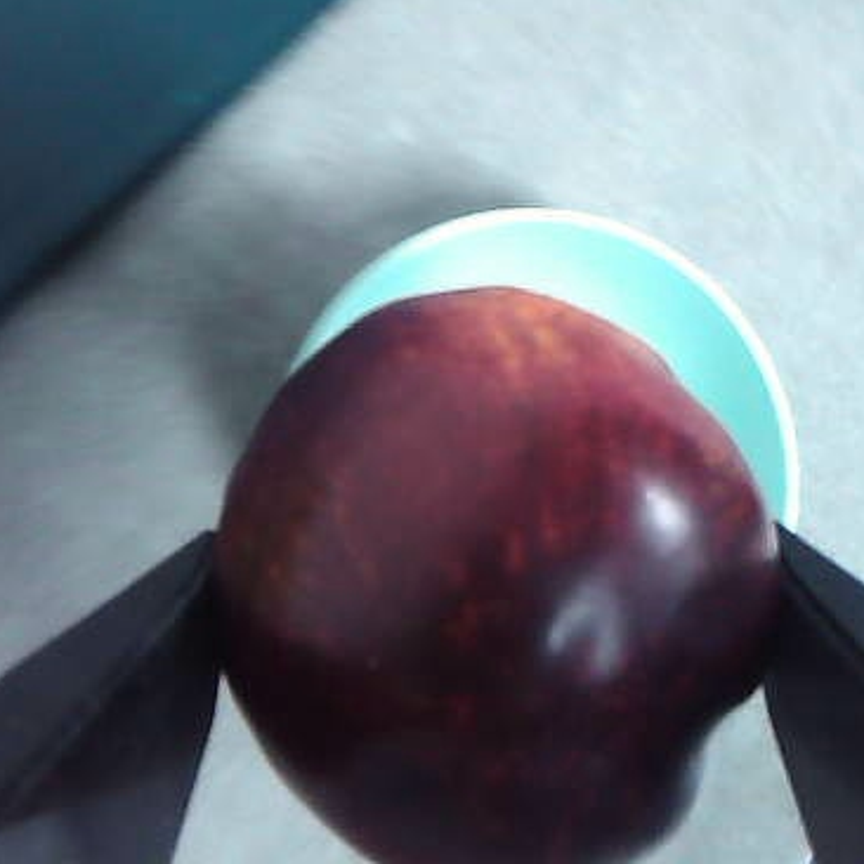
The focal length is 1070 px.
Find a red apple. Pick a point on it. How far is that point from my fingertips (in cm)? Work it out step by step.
Where the fingertips would meet: at (503, 556), depth ≈ 12.3 cm
Red apple: at (494, 546), depth ≈ 9.7 cm
Ahead = object depth - fingertip depth = 9.7 - 12.3 = -2.6 cm
Right of the fingertips ≈ -0.1 cm
Down from the fingertips ≈ -0.7 cm
Straight-line distance = √(ahead² + right² + down²) = √((-2.6)² + (-0.1)² + (-0.7)²) = 2.7 cm
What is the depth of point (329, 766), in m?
0.100
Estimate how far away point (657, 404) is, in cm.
10.9
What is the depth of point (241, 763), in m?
0.266
